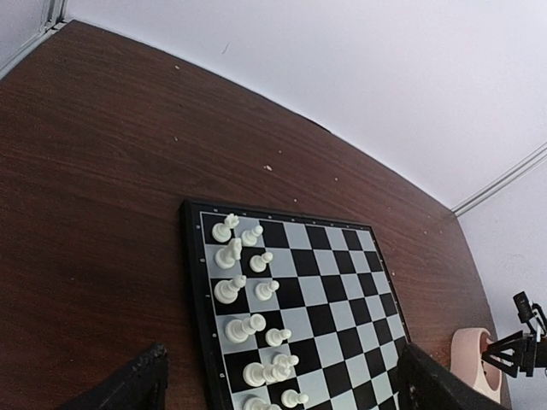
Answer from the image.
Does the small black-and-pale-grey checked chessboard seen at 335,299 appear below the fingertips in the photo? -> no
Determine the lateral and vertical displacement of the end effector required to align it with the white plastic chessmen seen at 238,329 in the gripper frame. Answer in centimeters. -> left 3.5 cm and down 7.8 cm
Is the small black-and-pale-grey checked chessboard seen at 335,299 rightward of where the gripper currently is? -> yes
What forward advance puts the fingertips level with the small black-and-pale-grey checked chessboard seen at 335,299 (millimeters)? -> 172 mm
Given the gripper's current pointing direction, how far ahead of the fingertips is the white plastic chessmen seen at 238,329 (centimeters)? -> 8.8 cm
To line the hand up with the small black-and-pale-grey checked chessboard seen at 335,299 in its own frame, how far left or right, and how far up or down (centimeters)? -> right 5.6 cm and down 12.1 cm
